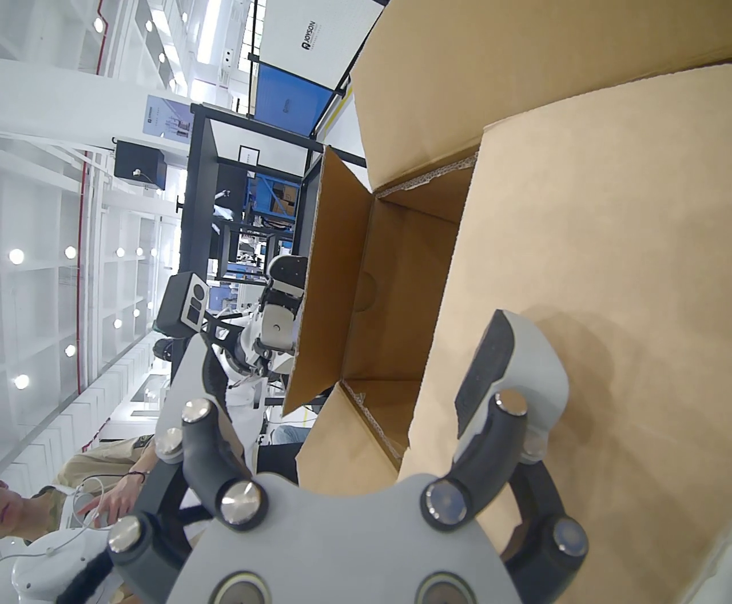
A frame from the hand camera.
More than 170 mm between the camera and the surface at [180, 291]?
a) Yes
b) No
a)
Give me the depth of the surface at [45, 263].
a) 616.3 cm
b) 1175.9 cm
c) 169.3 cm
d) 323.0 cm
d)
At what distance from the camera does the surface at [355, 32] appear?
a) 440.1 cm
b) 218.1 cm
b)
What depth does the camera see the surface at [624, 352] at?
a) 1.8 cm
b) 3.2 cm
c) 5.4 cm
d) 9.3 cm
d)
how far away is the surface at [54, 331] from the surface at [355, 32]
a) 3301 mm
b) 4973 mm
b)
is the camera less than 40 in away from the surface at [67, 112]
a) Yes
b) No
b)
